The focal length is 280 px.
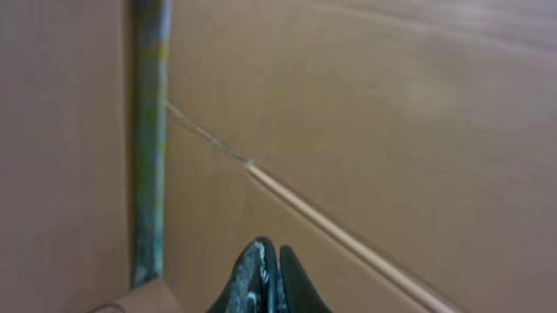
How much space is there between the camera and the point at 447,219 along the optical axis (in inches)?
8.30

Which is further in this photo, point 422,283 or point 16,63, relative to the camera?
point 16,63

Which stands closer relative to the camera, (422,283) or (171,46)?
(422,283)

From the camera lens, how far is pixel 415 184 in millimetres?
222

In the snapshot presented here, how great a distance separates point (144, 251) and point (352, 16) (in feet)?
1.931

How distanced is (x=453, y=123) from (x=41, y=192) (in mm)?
507

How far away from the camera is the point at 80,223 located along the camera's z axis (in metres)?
0.461

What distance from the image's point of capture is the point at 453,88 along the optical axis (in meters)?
0.191

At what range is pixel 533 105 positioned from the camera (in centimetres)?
16.6

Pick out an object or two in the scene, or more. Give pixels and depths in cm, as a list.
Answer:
- cardboard wall (392, 130): 22.5 cm

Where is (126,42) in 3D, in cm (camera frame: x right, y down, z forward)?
(-20.9, -15.8, 39.2)

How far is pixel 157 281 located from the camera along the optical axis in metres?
0.657

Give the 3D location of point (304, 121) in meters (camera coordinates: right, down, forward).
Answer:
(0.028, -0.034, 0.283)

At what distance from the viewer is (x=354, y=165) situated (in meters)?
0.254

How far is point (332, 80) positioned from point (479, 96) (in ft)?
0.364

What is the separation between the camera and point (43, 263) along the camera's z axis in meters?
0.448

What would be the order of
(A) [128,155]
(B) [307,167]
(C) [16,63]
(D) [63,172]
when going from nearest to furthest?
1. (B) [307,167]
2. (C) [16,63]
3. (D) [63,172]
4. (A) [128,155]

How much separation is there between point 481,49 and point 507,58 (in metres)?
0.015
